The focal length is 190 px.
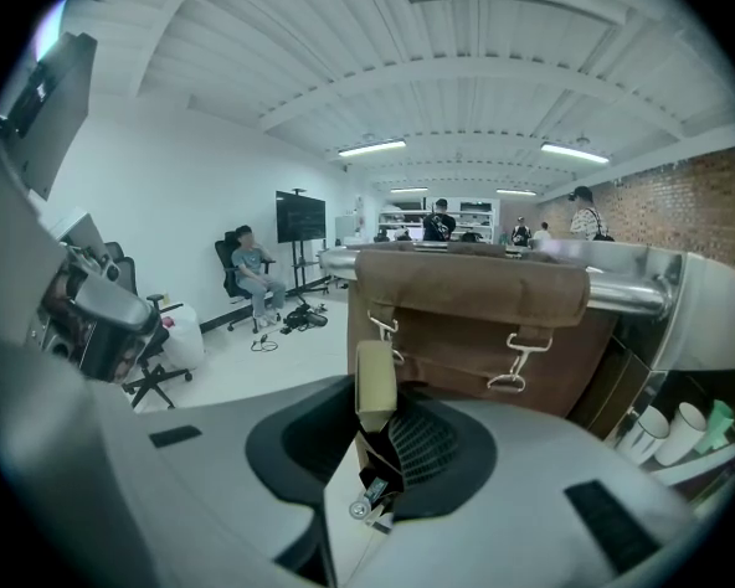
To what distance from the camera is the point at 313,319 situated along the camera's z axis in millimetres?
2457

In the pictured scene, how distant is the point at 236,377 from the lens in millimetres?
1461

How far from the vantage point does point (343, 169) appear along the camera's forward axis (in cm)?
398.4

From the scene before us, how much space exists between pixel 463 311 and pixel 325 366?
180.4 cm

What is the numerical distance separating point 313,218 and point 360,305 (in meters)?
3.62

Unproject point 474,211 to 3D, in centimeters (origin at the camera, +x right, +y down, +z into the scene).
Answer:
(281.9, -215.7, 421.6)

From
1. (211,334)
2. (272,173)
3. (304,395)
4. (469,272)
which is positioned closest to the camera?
(304,395)

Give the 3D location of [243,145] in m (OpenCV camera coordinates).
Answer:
(-1.910, -2.223, 2.071)

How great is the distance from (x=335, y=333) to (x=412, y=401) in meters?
2.28

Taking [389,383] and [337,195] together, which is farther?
[337,195]

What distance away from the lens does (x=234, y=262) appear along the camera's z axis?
6.886ft

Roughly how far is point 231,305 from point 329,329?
4.940 feet

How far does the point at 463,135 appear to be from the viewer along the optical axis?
8.094 ft

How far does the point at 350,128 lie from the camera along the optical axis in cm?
254.8

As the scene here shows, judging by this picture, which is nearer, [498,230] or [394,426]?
[394,426]

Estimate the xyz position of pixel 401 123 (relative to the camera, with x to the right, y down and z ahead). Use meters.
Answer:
(0.545, -2.821, 2.377)

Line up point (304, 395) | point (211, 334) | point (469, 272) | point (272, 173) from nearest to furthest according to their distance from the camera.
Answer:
1. point (304, 395)
2. point (469, 272)
3. point (211, 334)
4. point (272, 173)

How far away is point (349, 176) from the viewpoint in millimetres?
4183

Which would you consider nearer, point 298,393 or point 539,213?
point 298,393

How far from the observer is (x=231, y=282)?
214.8 cm

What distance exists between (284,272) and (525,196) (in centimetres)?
591.3

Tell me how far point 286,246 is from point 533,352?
347.1 cm

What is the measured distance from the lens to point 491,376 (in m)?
0.14
